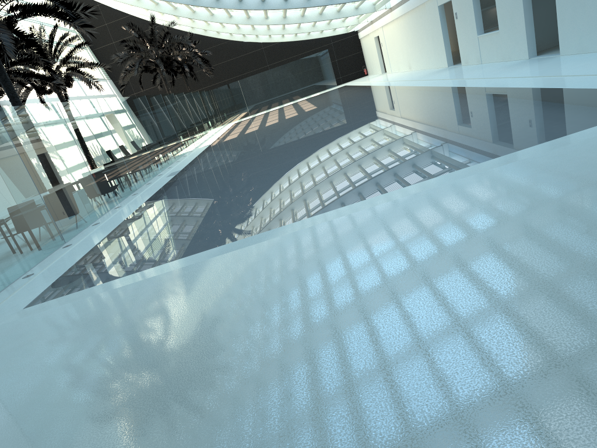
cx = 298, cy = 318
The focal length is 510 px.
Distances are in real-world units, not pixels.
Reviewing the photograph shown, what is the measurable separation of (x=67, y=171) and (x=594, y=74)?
10.5 metres

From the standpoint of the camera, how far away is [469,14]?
17299 mm

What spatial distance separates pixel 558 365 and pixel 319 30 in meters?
35.6

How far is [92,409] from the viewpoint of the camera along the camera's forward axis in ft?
11.0

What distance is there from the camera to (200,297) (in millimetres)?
4694

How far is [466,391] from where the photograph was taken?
7.67ft

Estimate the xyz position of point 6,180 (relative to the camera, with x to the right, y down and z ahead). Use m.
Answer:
(-5.09, -2.40, 8.85)

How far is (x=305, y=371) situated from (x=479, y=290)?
1.21 m

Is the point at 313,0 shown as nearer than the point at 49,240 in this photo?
No

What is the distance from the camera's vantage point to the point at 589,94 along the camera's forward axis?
7586 millimetres

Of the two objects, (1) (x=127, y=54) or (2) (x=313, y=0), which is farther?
(1) (x=127, y=54)

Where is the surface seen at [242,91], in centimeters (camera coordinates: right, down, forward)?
(-424, -1731, 3872)

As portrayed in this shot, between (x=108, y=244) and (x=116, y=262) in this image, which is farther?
(x=108, y=244)

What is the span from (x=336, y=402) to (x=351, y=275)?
166 cm

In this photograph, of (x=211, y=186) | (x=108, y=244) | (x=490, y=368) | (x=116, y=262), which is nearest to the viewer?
(x=490, y=368)

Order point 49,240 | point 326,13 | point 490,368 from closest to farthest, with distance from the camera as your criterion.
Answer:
1. point 490,368
2. point 49,240
3. point 326,13

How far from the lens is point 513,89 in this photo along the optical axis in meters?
10.4

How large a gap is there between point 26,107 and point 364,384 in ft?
35.0

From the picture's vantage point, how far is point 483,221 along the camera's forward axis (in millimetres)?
4192

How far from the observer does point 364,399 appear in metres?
2.53

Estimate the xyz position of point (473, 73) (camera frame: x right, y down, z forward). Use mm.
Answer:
(5274, -7366, 15300)

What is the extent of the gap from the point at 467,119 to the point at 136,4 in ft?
80.7

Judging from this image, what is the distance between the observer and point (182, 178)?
1491 centimetres
